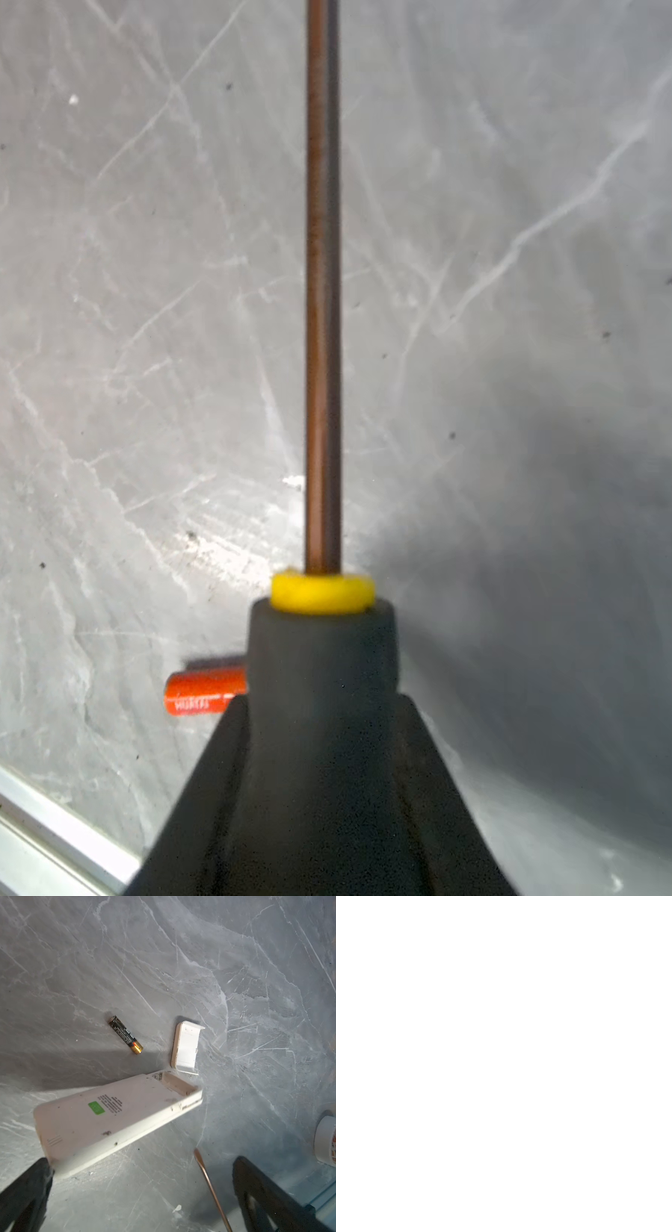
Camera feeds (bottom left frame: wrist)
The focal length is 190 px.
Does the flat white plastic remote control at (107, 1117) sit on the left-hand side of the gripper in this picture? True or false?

True.

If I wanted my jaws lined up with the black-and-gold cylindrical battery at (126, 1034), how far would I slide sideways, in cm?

Left: 1.4 cm.

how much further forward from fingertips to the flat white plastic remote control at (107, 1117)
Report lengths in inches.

1.6 in.

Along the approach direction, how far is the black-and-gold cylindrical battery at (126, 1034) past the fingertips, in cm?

11.8 cm.

